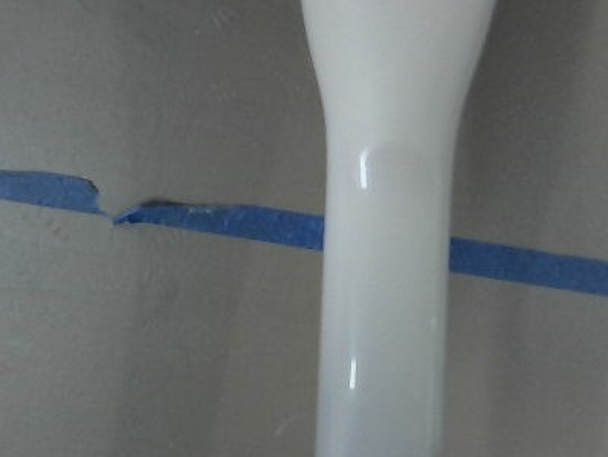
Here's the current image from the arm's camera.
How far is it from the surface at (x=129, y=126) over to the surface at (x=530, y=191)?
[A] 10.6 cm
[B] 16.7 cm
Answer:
A
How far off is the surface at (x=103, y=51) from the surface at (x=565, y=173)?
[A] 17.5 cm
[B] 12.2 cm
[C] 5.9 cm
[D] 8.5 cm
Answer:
B
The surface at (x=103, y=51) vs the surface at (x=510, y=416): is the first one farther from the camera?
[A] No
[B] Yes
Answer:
A
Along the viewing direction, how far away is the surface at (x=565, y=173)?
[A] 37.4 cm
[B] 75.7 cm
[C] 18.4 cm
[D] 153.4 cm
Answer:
C
